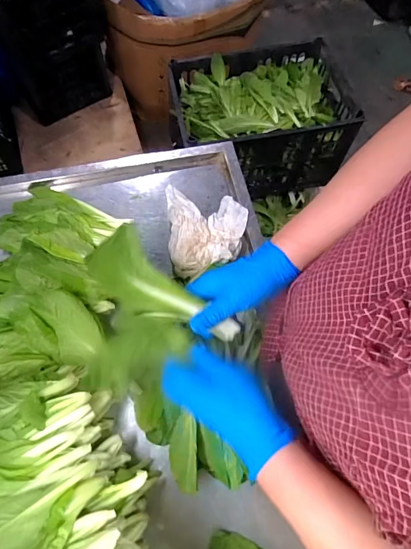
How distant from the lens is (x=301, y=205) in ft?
4.163

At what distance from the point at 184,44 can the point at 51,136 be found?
0.581 meters

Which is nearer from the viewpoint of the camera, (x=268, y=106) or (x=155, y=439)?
(x=155, y=439)

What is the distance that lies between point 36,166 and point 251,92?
2.608 feet

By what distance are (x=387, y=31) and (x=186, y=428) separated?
1.958 m

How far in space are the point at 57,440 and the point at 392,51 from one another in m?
1.970

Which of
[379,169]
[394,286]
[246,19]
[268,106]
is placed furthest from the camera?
[246,19]

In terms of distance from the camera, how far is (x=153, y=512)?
1.581 feet

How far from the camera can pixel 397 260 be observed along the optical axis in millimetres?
272

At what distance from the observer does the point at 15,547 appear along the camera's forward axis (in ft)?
1.038

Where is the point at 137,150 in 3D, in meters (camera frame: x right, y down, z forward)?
(-0.257, -0.464, 1.355)

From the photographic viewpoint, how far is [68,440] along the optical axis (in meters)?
0.402

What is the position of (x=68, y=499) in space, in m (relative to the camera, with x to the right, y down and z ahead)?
(-0.130, 0.210, 0.351)

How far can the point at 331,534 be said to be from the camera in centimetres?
31.3

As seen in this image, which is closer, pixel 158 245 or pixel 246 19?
pixel 158 245

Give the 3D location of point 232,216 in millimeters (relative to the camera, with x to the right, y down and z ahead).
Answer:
(39, -92, 596)

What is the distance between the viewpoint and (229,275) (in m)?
0.434

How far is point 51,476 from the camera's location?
37.8 cm

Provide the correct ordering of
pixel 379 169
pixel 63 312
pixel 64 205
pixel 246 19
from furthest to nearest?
pixel 246 19
pixel 64 205
pixel 63 312
pixel 379 169

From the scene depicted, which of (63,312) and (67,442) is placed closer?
(67,442)

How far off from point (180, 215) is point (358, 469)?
41.6cm

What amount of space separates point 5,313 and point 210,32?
119.7 centimetres

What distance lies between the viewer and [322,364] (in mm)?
308
